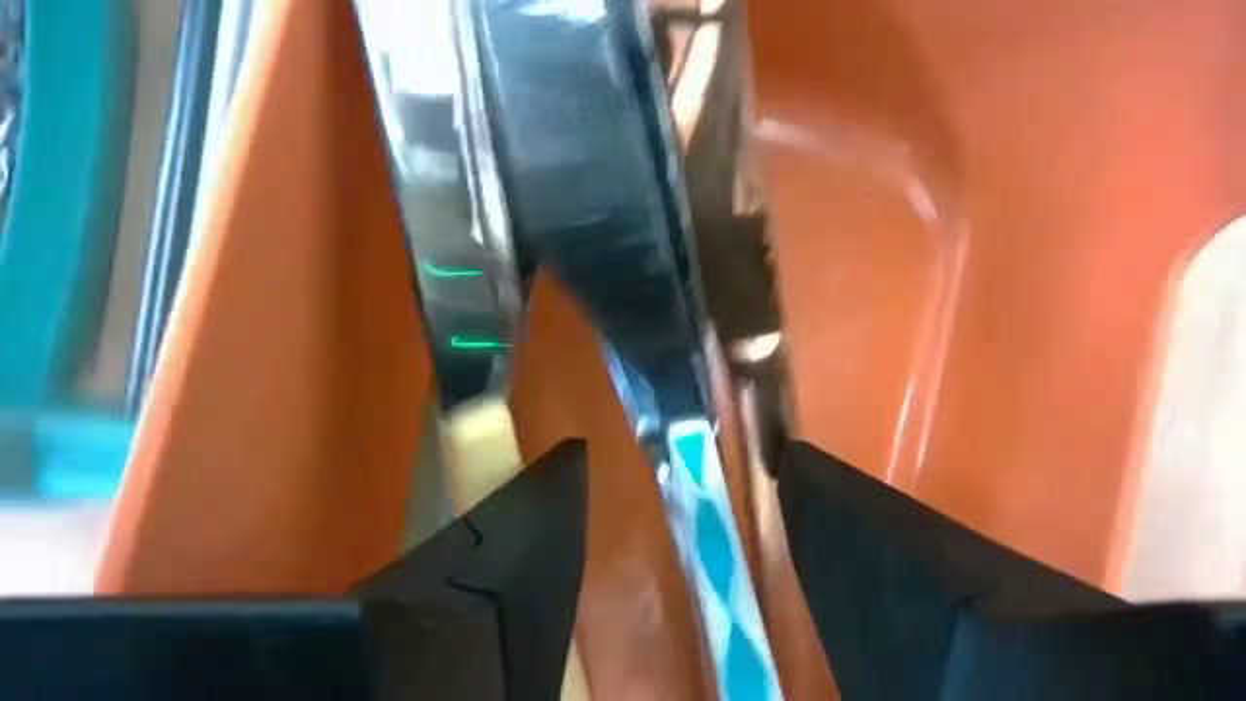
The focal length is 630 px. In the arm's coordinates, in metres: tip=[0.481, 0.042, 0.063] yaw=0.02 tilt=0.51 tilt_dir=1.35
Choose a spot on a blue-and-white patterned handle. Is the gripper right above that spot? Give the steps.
Blue-and-white patterned handle: pixel (705, 536)
Spot straight below the gripper: (686, 466)
Gap right in the picture ≈ 0.001 m
Gap up in the picture ≈ -0.011 m
Picture right, in the arm's axes = (cos(yaw), sin(yaw)) = (cos(0.02), sin(0.02)) = (1.000, 0.020)
Picture up, in the arm's axes = (-sin(yaw), cos(yaw)) = (-0.020, 1.000)
Move = gap right × picture right + gap up × picture up = 0.001 × (1.000, 0.020) + (-0.011) × (-0.020, 1.000) = (0.001, -0.011) m
Target = tip + move = (0.481, 0.042) + (0.001, -0.011) = (0.482, 0.031) m
Distance to move = √(0.001² + (-0.011)²) = 0.011 m
Lined up (within 0.02 m)? 0.011 < 0.02, so yes
